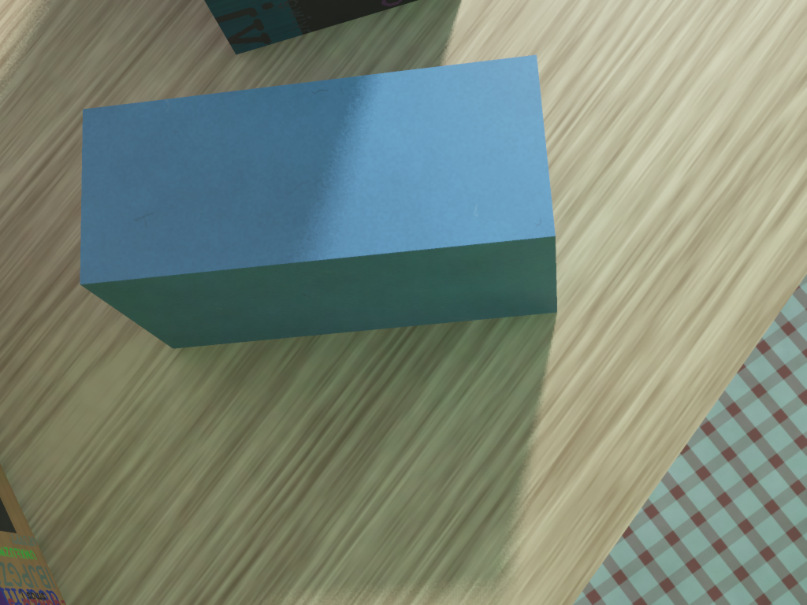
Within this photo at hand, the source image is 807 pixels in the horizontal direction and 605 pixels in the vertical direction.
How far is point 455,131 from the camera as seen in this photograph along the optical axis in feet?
0.729

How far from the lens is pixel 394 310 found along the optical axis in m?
0.257

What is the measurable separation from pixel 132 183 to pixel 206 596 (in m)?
0.097

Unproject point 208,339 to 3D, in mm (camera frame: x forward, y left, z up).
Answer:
(272, 46, -9)

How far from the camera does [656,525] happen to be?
994mm

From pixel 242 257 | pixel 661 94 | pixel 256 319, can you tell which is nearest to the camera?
pixel 242 257

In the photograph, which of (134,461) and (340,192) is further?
(134,461)

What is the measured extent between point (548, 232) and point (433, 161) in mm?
26

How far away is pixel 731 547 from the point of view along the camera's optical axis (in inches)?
38.60

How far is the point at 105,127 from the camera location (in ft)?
0.764

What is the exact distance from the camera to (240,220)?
223 millimetres

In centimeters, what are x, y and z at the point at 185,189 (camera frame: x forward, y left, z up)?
(22.7, 4.3, 2.2)

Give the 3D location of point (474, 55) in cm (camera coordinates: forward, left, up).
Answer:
(28.8, -1.8, 6.2)

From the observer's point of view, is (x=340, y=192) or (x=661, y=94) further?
(x=661, y=94)

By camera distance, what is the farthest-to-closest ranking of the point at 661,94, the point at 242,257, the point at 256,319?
the point at 661,94
the point at 256,319
the point at 242,257

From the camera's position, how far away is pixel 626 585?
98.4 cm

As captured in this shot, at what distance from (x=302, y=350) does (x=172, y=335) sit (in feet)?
0.100

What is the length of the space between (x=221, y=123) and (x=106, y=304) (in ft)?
0.245

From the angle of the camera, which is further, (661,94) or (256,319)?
(661,94)

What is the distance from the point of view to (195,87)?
0.296m

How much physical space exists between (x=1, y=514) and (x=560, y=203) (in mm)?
148

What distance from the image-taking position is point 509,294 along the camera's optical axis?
25.0 cm

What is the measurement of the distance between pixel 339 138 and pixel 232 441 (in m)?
0.083
